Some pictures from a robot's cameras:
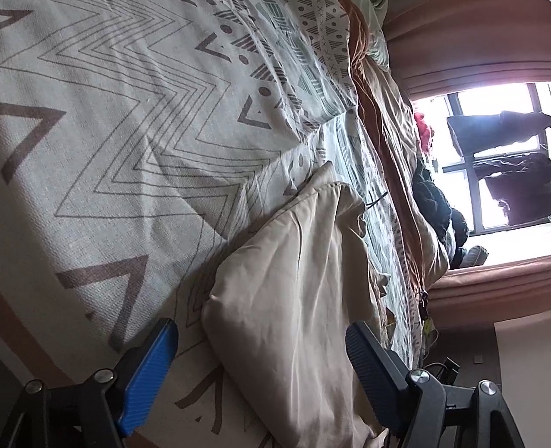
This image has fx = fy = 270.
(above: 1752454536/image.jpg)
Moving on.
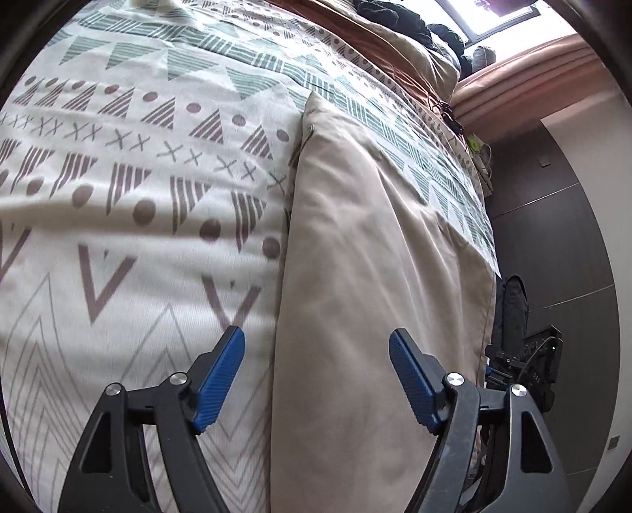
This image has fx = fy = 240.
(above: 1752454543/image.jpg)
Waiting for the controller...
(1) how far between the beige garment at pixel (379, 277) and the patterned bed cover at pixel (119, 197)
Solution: 171 millimeters.
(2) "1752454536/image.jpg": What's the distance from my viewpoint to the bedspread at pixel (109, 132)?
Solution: 101 millimeters.
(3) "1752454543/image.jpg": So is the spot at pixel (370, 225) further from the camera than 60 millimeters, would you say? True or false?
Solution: True.
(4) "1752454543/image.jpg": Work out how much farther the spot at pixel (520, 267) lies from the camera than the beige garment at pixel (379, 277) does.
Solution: 968 millimeters.
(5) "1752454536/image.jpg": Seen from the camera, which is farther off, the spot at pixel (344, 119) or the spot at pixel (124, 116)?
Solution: The spot at pixel (344, 119).
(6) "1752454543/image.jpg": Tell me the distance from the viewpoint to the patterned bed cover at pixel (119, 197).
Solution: 108 millimeters.
